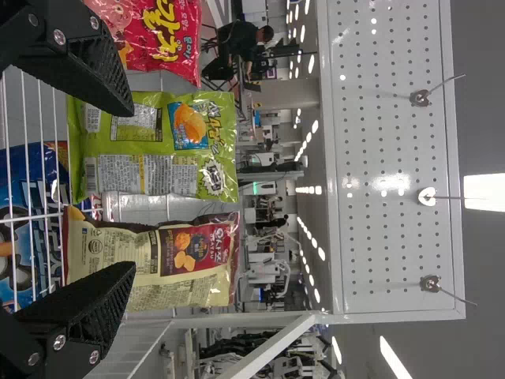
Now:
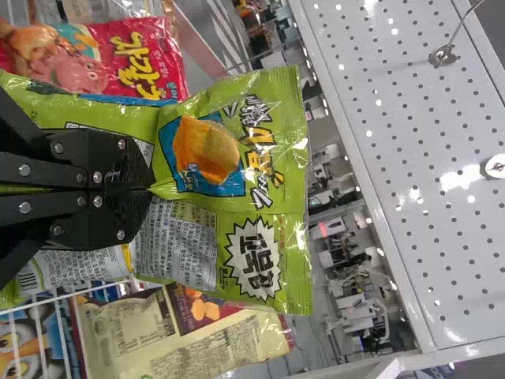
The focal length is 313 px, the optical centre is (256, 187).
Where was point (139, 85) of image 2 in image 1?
[159, 32]
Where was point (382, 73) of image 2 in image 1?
[372, 95]
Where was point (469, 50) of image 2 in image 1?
[439, 101]
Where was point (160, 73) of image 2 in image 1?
[181, 24]
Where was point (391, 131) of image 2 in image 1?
[364, 145]
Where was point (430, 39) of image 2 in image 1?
[416, 80]
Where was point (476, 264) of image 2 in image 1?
[389, 260]
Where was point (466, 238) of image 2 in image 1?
[389, 239]
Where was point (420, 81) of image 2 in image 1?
[398, 113]
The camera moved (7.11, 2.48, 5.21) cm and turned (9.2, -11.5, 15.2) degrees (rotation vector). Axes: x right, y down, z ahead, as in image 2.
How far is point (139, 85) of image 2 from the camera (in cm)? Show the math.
Same point in image 1: (159, 32)
Lens distortion: small
Without the rotation = (159, 32) rotated by (-9.2, 11.5, -15.2) degrees = (201, 115)
Shift in x = 201 - 139 = 62 px
Pixels from centre = 201 - 256 = -55 px
Depth = (focal length * move right - pixels from centre * move ahead) / shift = (313 * 7.11 - (-55) * 5.21) / 62 = (2225.43 - (-286.55)) / 62 = 2511.98 / 62 = 40.5 cm
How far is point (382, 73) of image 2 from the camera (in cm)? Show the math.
Same point in image 1: (372, 95)
Lens distortion: small
Without the rotation = (372, 95) rotated by (-9.2, 11.5, -15.2) degrees = (418, 105)
Shift in x = 418 - 382 = 36 px
Pixels from centre = 418 - 256 = 162 px
Depth = (focal length * move right - pixels from centre * move ahead) / shift = (313 * 7.11 - 162 * 5.21) / 36 = (2225.43 - 844.02) / 36 = 1381.41 / 36 = 38.4 cm
